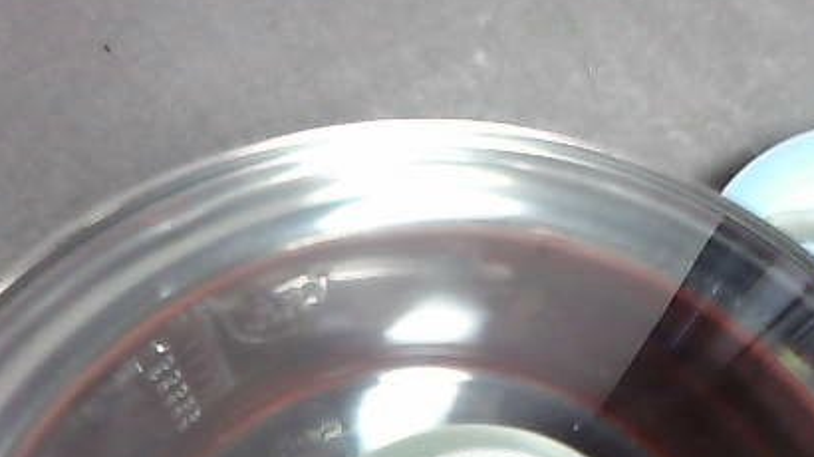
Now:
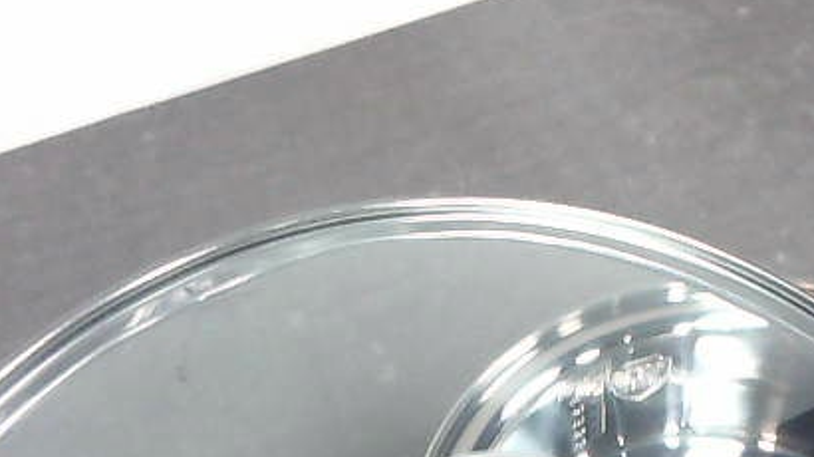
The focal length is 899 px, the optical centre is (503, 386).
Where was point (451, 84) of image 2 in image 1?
out of view
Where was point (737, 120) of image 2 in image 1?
out of view
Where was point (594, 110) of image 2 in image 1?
out of view
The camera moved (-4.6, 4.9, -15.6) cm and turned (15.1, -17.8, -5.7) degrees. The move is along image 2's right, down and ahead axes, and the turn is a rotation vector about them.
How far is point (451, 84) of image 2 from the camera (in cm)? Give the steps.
Match in image 1: out of view, so can't triangulate
Depth by eye ≈ 70.9 cm
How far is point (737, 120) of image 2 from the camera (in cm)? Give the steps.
Match in image 1: out of view, so can't triangulate
Depth by eye ≈ 64.6 cm
